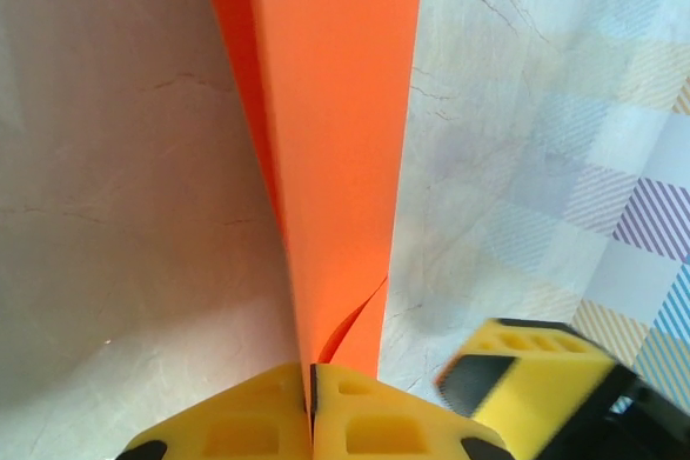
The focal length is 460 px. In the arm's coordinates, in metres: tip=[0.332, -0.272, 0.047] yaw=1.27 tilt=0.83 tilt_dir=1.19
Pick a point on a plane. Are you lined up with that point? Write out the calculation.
Plane: at (337, 108)
Going straight down, the gripper lands at: (223, 326)
Error right in the image ≈ 0.033 m
Error up in the image ≈ 0.047 m
Image right, in the arm's axes = (cos(yaw), sin(yaw)) = (cos(1.27), sin(1.27)) = (0.296, 0.955)
Image up, in the arm's axes = (-sin(yaw), cos(yaw)) = (-0.955, 0.296)
Move = error right × image right + error up × image up = 0.033 × (0.296, 0.955) + 0.047 × (-0.955, 0.296) = (-0.035, 0.045) m
New position = tip + move = (0.332, -0.272) + (-0.035, 0.045) = (0.297, -0.227) m
Distance to move = √((-0.035)² + 0.045²) = 0.057 m
Lined up (within 0.02 m)? 0.057 ≥ 0.02, so no
